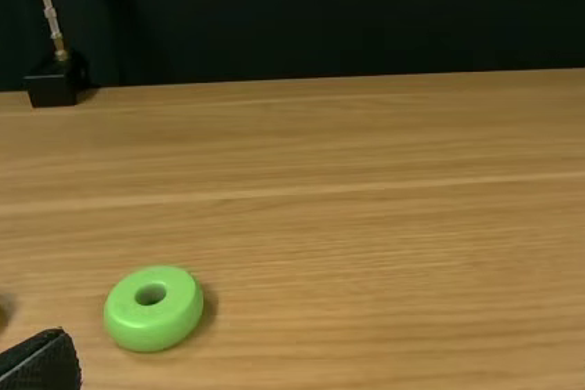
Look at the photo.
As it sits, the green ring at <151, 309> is 0.02 m tall.
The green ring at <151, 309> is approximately 0.05 m in width.
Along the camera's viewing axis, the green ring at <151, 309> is 0.29 m out.
